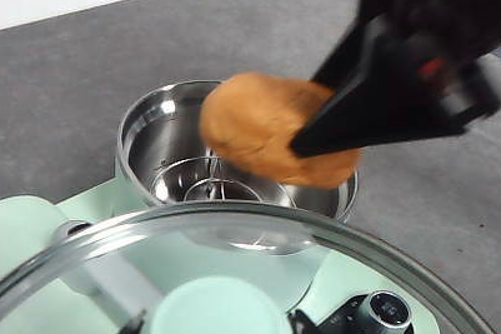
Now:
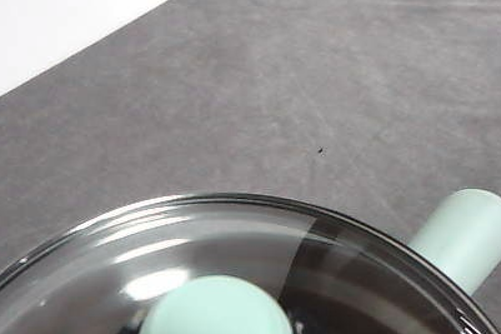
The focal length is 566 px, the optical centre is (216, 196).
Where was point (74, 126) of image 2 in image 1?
[143, 40]
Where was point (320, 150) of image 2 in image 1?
hidden
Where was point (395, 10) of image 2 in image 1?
hidden
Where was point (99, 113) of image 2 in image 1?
[162, 36]
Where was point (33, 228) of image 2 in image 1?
[111, 91]
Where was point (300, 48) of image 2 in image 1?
[307, 35]
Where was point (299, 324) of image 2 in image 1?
on the gripper
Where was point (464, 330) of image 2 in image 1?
moved
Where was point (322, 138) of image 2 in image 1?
hidden
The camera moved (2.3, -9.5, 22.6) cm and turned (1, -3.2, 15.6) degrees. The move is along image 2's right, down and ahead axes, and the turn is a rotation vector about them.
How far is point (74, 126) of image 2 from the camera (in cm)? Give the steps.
Match in image 1: (143, 40)
Lens distortion: small
Without the rotation = (143, 40) rotated by (-1, 3.2, -15.6) degrees = (137, 72)
Parallax in x = 137 - 74 = 63 px
Pixels from centre = 137 - 216 = -79 px
Depth = (focal length * move right - pixels from centre * move ahead) / parallax = (566 * 2.3 - (-79) * 22.6) / 63 = (1301.8 - (-1785.4)) / 63 = 3087.2 / 63 = 49.0 cm
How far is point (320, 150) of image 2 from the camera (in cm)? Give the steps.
Match in image 1: hidden, so can't triangulate
Depth by eye: about 45.0 cm
